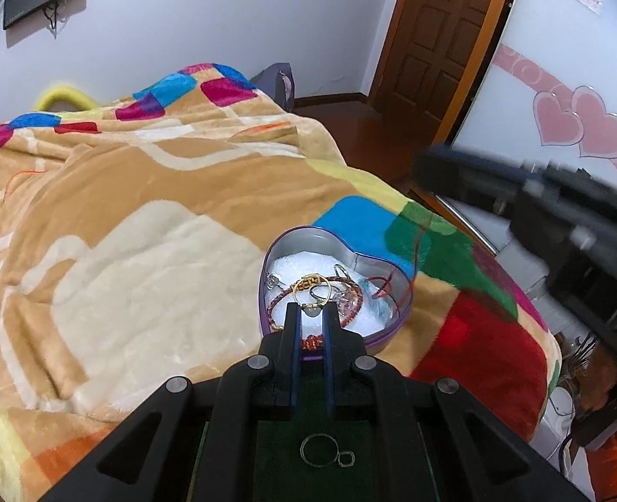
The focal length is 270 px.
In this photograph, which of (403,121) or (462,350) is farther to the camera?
(403,121)

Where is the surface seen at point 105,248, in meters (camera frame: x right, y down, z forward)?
(-0.175, -0.001, 0.180)

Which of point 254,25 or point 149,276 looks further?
point 254,25

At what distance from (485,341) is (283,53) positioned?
1649 millimetres

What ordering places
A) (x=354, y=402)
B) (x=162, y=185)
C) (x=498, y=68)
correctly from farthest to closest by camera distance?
1. (x=498, y=68)
2. (x=162, y=185)
3. (x=354, y=402)

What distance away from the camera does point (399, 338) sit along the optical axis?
0.561 feet

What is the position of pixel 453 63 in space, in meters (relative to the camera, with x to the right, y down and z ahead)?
(0.900, -1.158, 1.166)

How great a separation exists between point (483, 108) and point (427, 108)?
84.6 cm

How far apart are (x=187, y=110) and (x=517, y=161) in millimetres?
1108

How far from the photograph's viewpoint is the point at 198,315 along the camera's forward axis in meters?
0.17

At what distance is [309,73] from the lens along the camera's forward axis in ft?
4.82

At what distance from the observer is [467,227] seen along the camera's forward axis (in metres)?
1.08

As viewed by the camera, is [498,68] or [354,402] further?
[498,68]

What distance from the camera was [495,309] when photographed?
0.640 ft

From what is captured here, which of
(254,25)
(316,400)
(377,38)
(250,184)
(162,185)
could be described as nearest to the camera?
(316,400)

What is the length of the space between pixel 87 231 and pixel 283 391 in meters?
0.23

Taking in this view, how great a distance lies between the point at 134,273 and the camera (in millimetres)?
179

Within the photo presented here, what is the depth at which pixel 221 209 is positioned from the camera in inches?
9.12

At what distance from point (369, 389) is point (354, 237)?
170 millimetres

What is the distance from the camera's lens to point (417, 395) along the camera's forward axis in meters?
0.07

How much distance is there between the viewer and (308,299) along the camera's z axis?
0.16 meters

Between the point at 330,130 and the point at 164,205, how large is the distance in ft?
4.97

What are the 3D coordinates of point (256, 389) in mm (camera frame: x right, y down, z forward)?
(-16, 42, 73)
